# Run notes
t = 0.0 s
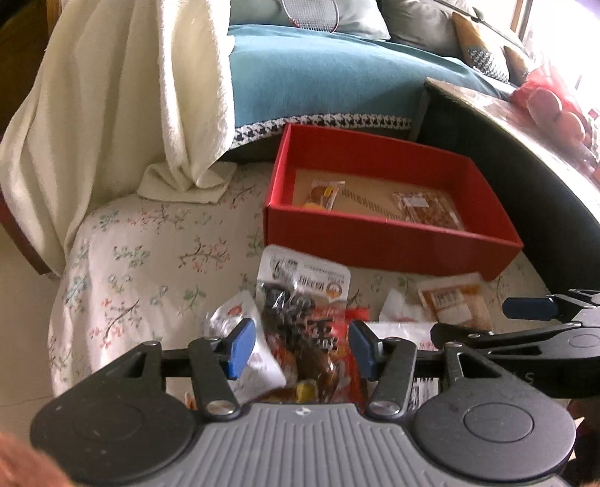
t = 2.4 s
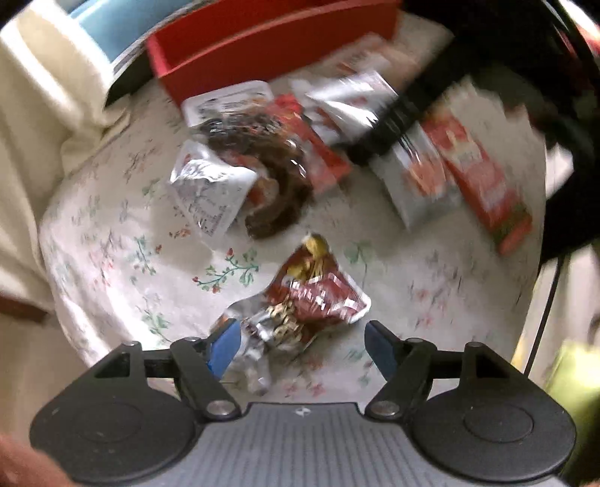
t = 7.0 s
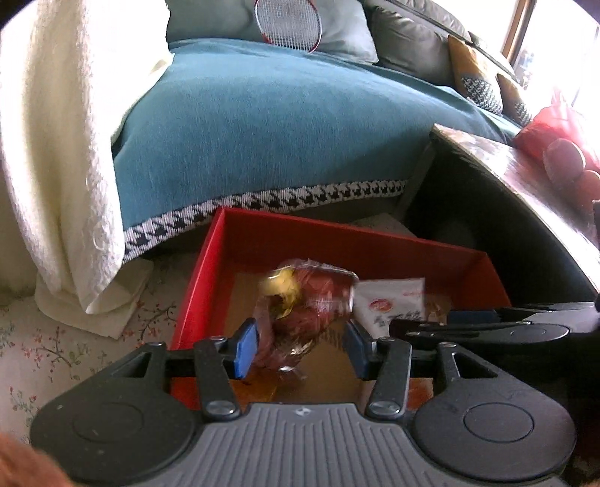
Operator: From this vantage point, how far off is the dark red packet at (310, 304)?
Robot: I'd say 14.7 centimeters.
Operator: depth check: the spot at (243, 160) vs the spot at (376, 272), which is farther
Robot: The spot at (376, 272) sits farther back.
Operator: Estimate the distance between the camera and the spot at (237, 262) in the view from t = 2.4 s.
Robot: Around 20.4 centimeters.
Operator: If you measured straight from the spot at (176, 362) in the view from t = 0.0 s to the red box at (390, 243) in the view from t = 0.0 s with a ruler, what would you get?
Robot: Estimated: 21.9 centimeters.
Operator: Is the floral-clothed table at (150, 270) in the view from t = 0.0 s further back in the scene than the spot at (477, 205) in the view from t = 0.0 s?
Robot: No.
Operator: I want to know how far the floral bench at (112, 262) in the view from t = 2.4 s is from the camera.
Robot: Roughly 21.6 centimeters.
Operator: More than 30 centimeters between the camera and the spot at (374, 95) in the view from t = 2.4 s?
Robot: No.
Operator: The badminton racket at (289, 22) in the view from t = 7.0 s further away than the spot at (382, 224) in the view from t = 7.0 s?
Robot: Yes.
